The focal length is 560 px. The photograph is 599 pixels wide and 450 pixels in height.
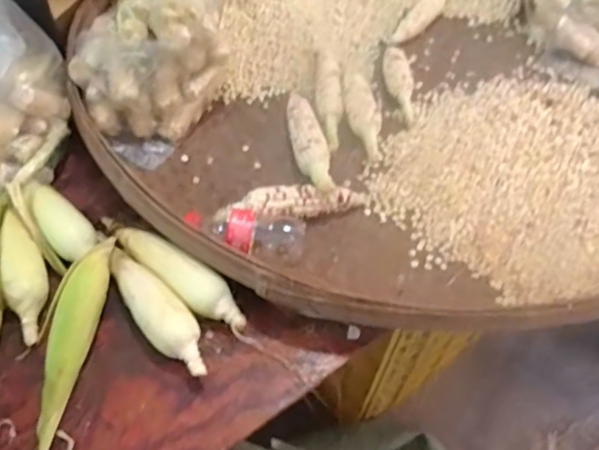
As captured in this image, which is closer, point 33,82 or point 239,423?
point 239,423

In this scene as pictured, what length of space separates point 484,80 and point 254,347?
668mm

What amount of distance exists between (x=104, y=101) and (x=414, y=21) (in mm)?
611

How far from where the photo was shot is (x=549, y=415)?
55.28 inches

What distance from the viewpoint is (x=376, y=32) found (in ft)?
3.613

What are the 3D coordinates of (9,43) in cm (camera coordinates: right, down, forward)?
(-39.3, -24.5, 76.1)

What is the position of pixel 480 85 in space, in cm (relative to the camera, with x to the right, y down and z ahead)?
(33.0, -25.4, 103.3)

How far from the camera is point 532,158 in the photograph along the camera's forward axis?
0.921 meters

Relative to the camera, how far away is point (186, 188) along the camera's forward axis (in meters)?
0.854

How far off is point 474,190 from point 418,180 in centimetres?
8.7

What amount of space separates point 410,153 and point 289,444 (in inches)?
23.75

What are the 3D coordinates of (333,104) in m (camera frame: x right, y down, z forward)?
(0.057, -0.202, 0.948)

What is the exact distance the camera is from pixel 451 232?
2.732 feet

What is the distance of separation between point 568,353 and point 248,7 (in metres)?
1.170

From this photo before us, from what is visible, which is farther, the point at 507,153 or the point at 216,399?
the point at 507,153

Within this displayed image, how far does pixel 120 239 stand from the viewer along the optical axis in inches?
30.10

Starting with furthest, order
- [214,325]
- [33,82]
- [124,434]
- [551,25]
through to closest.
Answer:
[551,25] → [33,82] → [214,325] → [124,434]

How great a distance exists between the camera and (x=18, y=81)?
786 millimetres

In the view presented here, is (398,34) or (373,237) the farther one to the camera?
(398,34)

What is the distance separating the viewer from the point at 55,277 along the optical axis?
2.412 feet

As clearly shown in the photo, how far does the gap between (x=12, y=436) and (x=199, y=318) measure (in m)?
0.247

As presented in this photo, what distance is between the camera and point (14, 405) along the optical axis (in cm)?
66.9

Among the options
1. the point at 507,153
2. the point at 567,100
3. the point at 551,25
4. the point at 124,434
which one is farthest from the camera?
the point at 551,25
